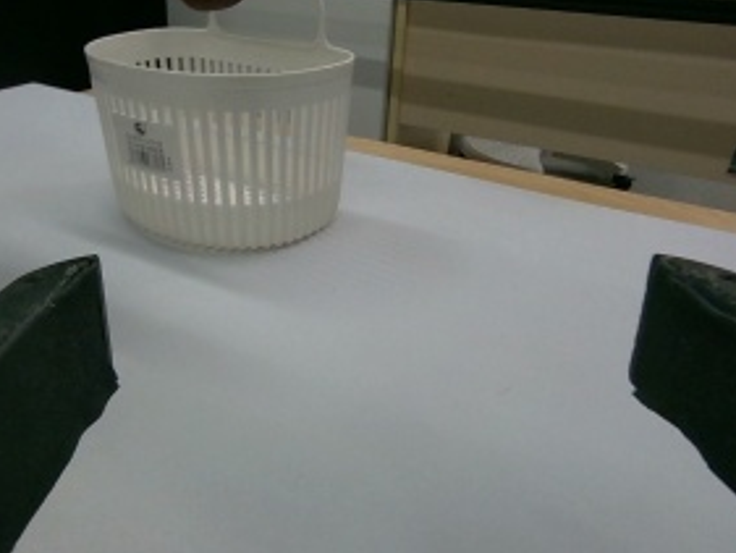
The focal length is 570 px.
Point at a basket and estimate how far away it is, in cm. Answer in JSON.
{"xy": [223, 103], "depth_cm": 27.6}
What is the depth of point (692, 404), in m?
0.08
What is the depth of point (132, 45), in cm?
37.1
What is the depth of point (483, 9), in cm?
134.5
